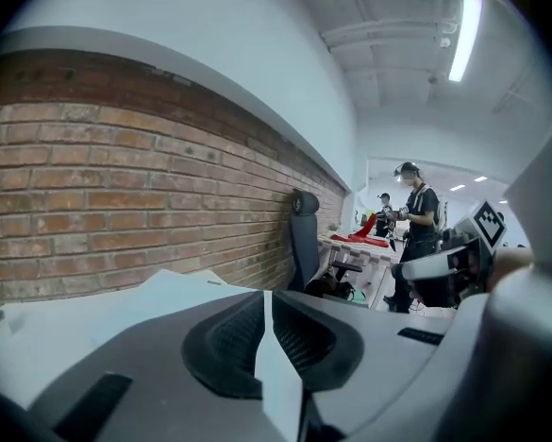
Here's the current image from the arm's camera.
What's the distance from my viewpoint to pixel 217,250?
57cm.

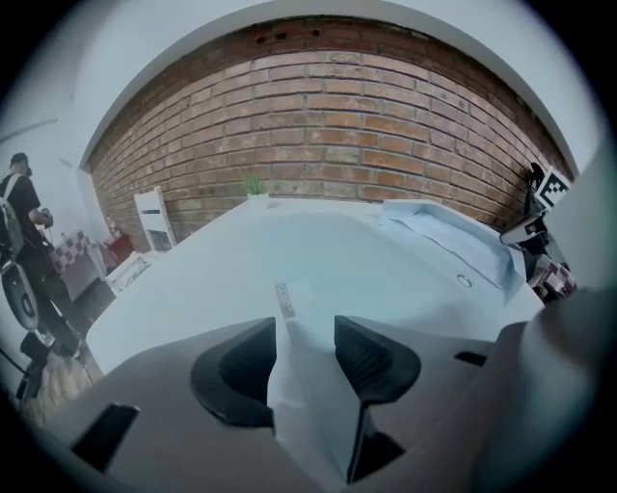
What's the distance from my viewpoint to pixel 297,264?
20cm.

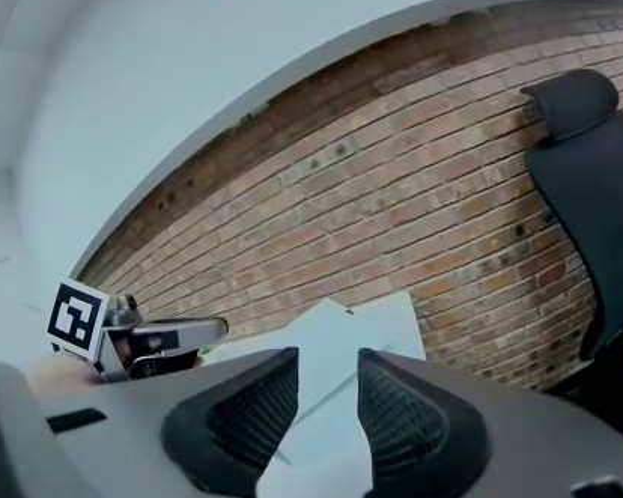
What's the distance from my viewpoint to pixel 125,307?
23cm.

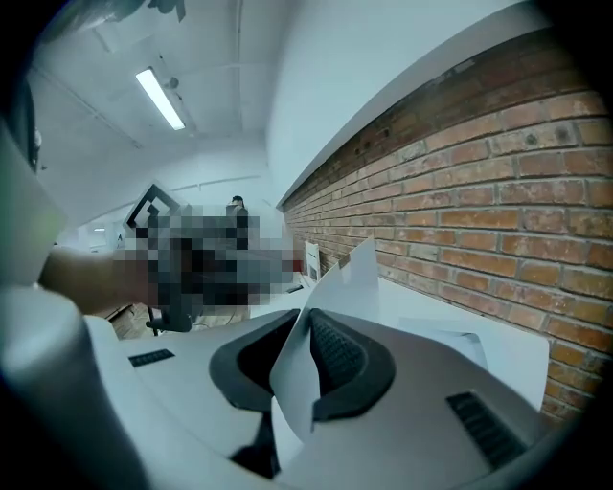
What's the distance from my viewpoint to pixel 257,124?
233cm.

